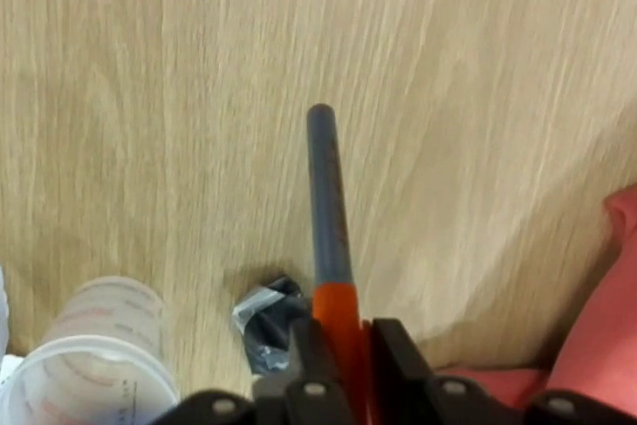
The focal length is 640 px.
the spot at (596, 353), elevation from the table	2.2 inches
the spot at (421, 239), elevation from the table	0.0 inches
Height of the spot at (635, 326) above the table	2.3 inches
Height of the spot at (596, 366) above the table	2.4 inches
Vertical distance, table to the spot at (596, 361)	2.3 inches
